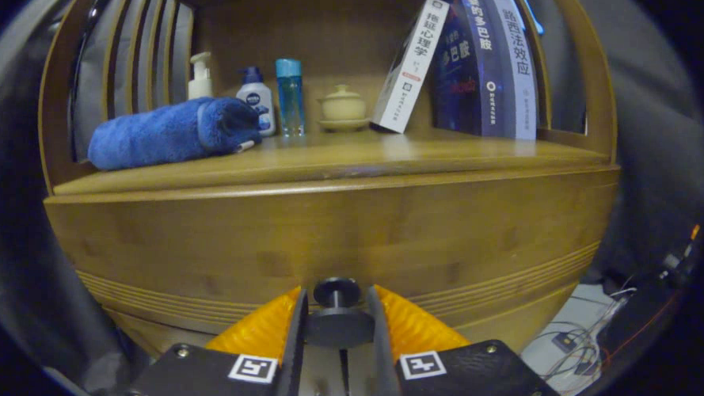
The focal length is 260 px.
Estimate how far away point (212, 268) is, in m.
0.148
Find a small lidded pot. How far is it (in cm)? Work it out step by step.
Pixel: (342, 106)
Edge pixels: (320, 109), (365, 106)
Apparent size = √((365 − 320)² + (109 − 106)²) = 45 px
Actual size ≈ 6.6 cm
Distance from the camera = focal length × actual size ÷ apparent size = 260 × 6.6 ÷ 45 = 38.1 cm
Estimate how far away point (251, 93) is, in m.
0.370
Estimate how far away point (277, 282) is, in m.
0.150
